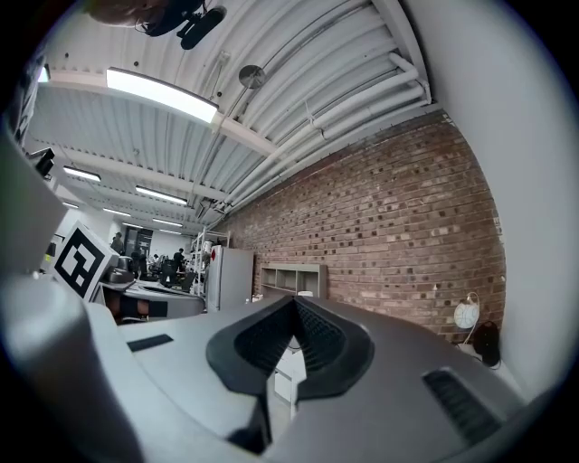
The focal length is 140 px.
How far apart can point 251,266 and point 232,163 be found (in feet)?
5.549

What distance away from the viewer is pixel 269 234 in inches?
76.92

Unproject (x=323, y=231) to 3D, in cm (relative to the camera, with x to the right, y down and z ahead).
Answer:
(29.0, 1.1, 131.6)

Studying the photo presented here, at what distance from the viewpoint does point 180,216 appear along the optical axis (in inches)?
160.12

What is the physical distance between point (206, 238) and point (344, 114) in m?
3.213

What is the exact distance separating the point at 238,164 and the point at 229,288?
1.927 m

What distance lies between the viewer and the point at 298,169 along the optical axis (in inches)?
67.84

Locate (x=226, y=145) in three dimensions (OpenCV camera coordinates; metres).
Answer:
(-0.955, -1.226, 1.665)

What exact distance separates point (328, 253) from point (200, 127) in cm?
214.8

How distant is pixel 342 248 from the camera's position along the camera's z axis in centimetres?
114.4

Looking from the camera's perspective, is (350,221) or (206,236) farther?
(206,236)

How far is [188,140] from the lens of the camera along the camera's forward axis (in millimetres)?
1467

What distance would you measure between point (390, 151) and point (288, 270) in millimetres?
1552

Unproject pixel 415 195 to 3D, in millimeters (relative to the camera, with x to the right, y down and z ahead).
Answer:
(882, -254, 785)

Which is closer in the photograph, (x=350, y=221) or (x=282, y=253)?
(x=350, y=221)

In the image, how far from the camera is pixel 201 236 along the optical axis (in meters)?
3.020

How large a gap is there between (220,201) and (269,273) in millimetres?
2217

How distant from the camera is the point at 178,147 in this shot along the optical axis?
5.093 ft

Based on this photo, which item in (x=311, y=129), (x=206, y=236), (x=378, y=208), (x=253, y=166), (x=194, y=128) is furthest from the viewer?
(x=206, y=236)

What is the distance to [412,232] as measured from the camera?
77.4 cm

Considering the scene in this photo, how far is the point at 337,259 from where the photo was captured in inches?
45.37

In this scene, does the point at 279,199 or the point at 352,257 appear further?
the point at 279,199

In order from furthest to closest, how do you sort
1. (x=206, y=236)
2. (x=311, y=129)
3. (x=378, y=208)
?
(x=206, y=236), (x=311, y=129), (x=378, y=208)
